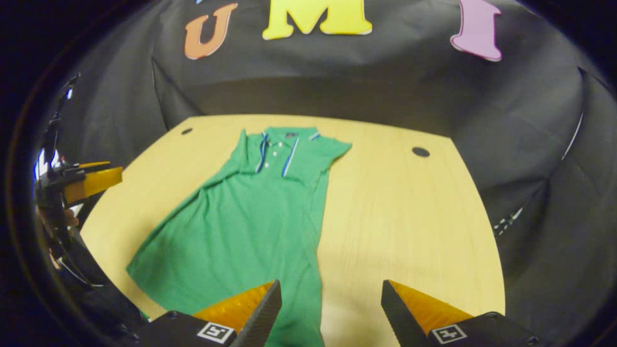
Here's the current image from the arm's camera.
Query: Depth reading at pixel <323, 332>? (in centimetres)
Result: 17.7 cm.
Query: Please give distance of pixel <323, 332> from pixel <451, 147>. (in centimetres)
Result: 66.3 cm.
Query: Pixel <195, 154> vs pixel <196, 250>, which is nearer the lens?
Result: Pixel <196, 250>.
Query: What depth would a depth sensor at the camera report for pixel <203, 181>? (in centimetres)
Result: 43.3 cm.
Query: Check if pixel <451, 147> is closer to camera than pixel <217, 253>.
Result: Nope.
Query: How far is pixel <242, 130> from where the picture was taken? (in centimetres)
Result: 59.9 cm.
